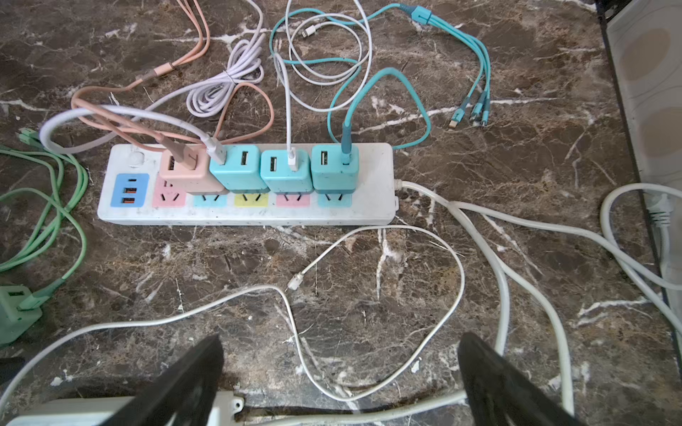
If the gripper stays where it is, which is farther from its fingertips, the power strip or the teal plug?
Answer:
The power strip
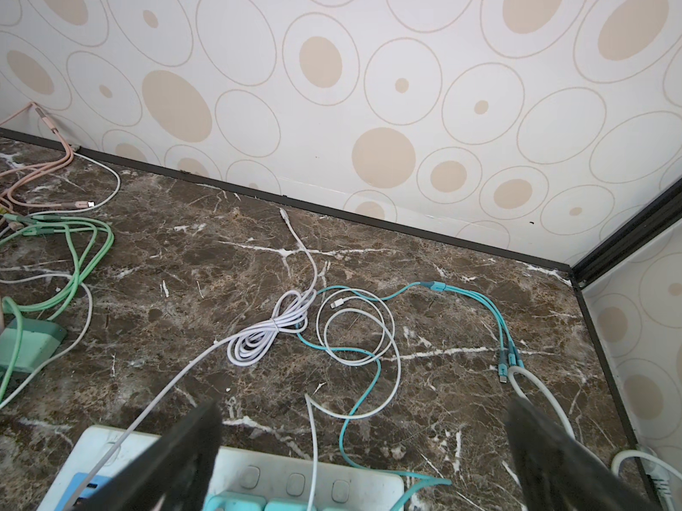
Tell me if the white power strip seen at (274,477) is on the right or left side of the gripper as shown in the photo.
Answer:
Left
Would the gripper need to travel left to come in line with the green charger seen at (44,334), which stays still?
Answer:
Yes
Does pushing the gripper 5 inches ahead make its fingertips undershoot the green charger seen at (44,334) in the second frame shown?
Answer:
Yes
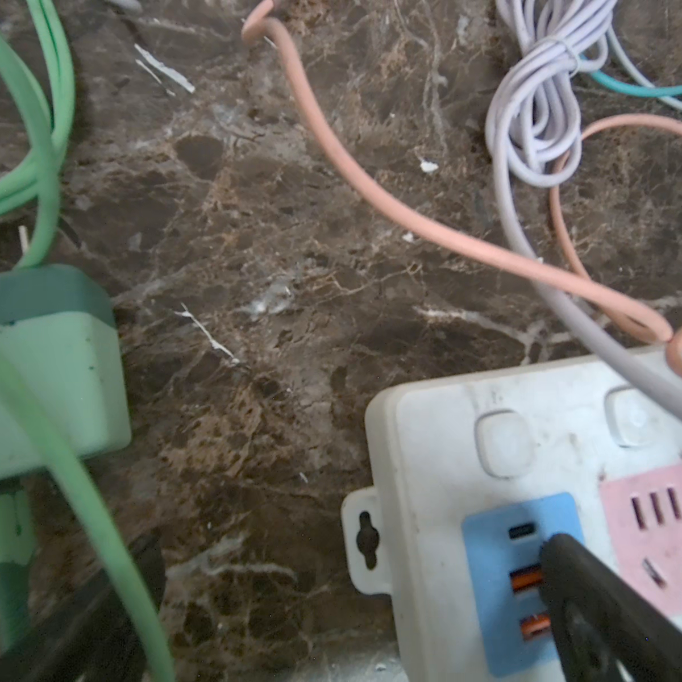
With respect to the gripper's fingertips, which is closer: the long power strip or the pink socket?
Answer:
The long power strip
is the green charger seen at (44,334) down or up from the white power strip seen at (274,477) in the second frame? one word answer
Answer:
Up
